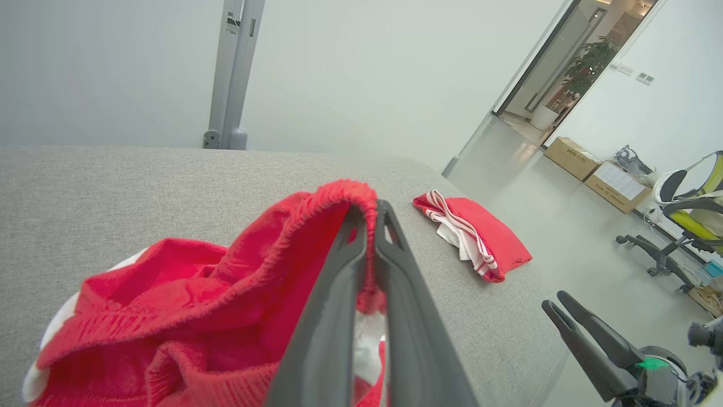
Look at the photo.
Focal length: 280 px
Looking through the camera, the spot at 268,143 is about 72.2 centimetres away.
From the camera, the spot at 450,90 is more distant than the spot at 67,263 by 72.1 centimetres.
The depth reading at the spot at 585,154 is 314.4 centimetres.
